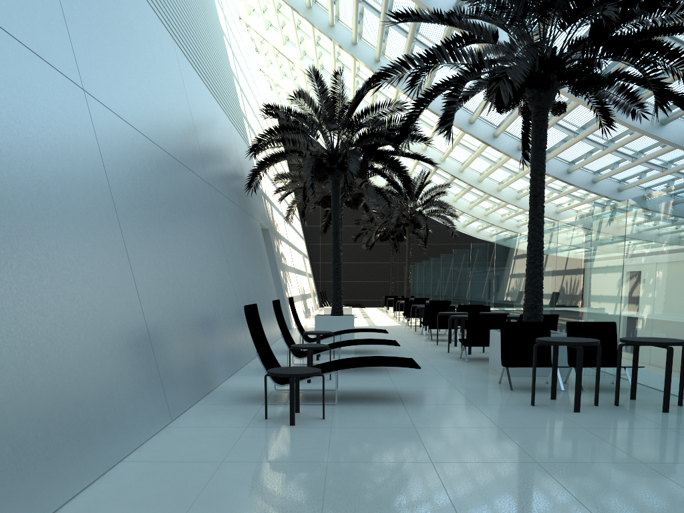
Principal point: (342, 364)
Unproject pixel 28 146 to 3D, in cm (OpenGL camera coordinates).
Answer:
(-226, 158, -420)

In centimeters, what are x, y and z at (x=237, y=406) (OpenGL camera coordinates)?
(-120, -48, -670)

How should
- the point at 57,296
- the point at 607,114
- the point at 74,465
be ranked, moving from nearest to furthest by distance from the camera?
the point at 74,465 < the point at 57,296 < the point at 607,114

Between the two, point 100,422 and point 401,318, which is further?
point 401,318

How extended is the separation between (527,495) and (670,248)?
208 inches

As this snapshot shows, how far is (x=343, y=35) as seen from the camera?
19.8 metres

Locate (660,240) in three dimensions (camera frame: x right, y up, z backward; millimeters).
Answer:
(4224, 1647, -7729)

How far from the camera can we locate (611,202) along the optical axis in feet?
28.3

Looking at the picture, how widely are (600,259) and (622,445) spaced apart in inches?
180

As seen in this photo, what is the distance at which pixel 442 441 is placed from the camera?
5168mm

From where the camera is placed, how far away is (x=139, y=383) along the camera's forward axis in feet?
17.4

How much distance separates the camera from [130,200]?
6.14 metres

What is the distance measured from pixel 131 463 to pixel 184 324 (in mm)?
2900

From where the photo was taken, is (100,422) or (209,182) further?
(209,182)

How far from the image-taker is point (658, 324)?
7761 mm

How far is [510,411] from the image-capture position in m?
6.45

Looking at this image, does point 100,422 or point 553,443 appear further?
point 553,443

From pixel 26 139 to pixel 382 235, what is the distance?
32.3 metres

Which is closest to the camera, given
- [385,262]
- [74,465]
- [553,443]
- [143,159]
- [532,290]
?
[74,465]

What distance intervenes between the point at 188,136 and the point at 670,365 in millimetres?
7965

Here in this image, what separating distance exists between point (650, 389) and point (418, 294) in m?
23.9

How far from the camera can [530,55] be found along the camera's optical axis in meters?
7.45

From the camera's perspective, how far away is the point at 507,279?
14.4 m
